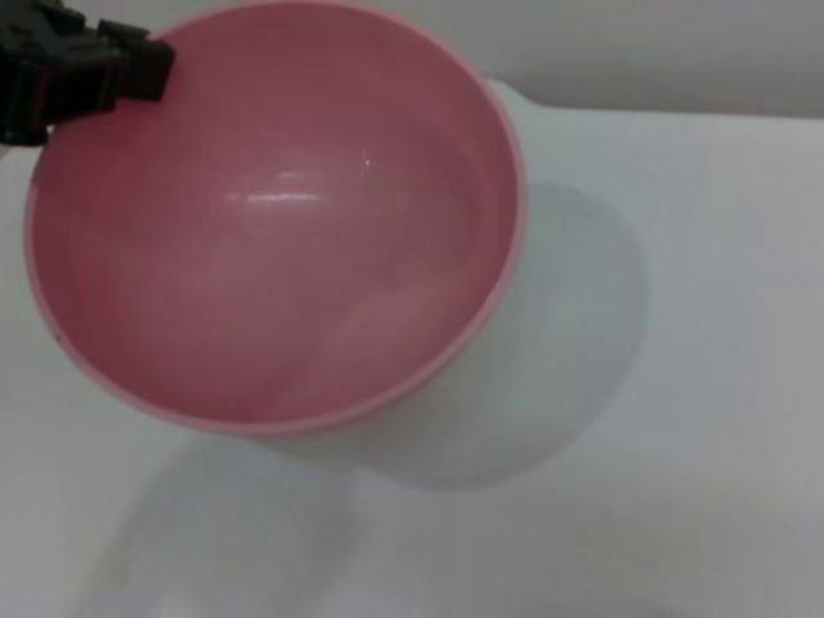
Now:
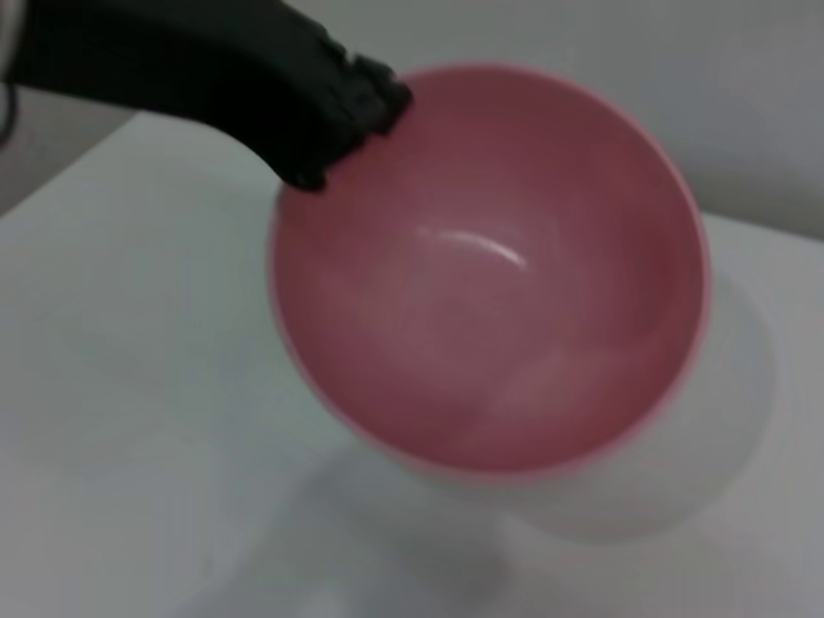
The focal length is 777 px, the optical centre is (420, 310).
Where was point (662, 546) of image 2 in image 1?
[619, 458]
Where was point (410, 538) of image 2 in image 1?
[343, 500]
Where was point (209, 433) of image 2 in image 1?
[121, 428]
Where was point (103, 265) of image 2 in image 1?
[5, 277]
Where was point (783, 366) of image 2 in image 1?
[731, 243]
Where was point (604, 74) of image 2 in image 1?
out of view
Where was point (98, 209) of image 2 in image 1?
out of view
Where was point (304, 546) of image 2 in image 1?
[229, 530]
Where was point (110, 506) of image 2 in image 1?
[19, 524]
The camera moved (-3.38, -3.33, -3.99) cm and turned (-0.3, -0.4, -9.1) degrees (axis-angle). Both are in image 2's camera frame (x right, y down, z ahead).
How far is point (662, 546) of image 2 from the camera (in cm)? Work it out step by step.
Same point in image 1: (619, 458)
Lens distortion: small
Corrected for the turn = (619, 458) rotated by (0.3, 0.4, 9.1) degrees = (599, 484)
Shift in x = 599 − 662 = -63 px
Pixels from centre = 599 − 420 = 179 px
Depth = (focal length × move right − pixels from centre × move ahead) / shift = (777 × (-3.38) − 179 × (-3.99)) / (-63) = (-2626.26 − (-714.21)) / (-63) = -1912.05 / (-63) = 30.3 cm
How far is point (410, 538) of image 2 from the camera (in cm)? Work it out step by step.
Same point in image 1: (343, 500)
Lens distortion: small
Corrected for the turn = (343, 500) rotated by (0.3, 0.4, 9.1) degrees = (320, 481)
Shift in x = 320 − 410 = -90 px
Pixels from centre = 320 − 420 = -100 px
Depth = (focal length × move right − pixels from centre × move ahead) / shift = (777 × (-3.38) − (-100) × (-3.99)) / (-90) = (-2626.26 − 399) / (-90) = -3025.26 / (-90) = 33.6 cm
